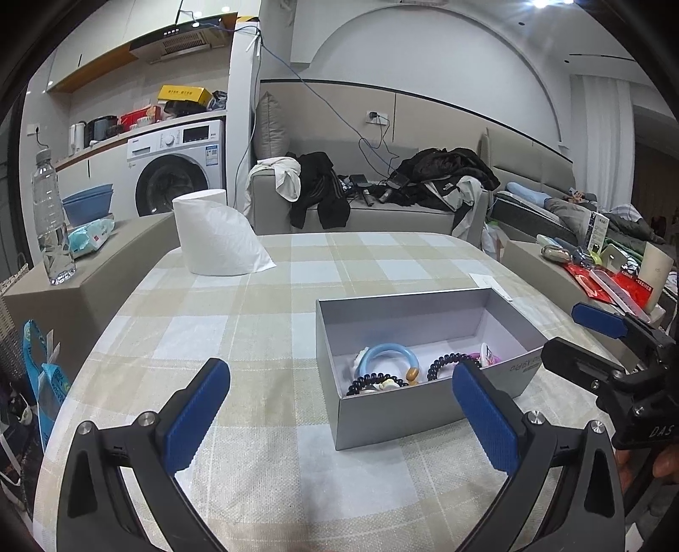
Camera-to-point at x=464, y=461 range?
14.1 centimetres
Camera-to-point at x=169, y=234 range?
53.1 centimetres
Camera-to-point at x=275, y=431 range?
16.4 centimetres
